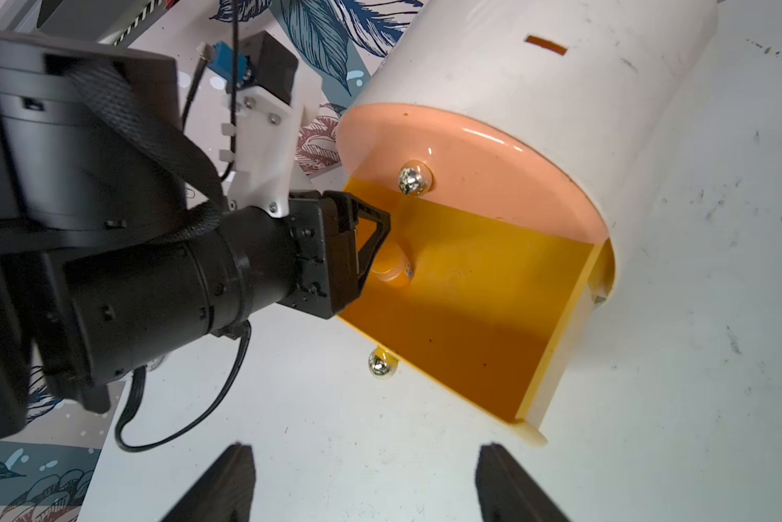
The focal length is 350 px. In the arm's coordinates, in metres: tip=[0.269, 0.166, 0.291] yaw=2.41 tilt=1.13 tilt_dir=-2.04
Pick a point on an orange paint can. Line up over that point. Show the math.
Orange paint can: at (393, 271)
Spot straight below the gripper: (526, 502)
Error right in the image ≈ -0.056 m
Error up in the image ≈ 0.163 m
Image right, in the arm's axes = (cos(yaw), sin(yaw)) = (cos(2.41), sin(2.41)) = (-0.744, 0.668)
Image up, in the arm's axes = (-sin(yaw), cos(yaw)) = (-0.668, -0.744)
Move = error right · image right + error up · image up = -0.056 · (-0.744, 0.668) + 0.163 · (-0.668, -0.744) = (-0.067, -0.159) m
New position = tip + move = (0.269, 0.166) + (-0.067, -0.159) = (0.202, 0.007) m
Length of the move = √((-0.067)² + (-0.159)²) = 0.173 m
Lined up before moving (within 0.02 m)? 0.173 ≥ 0.02, so no
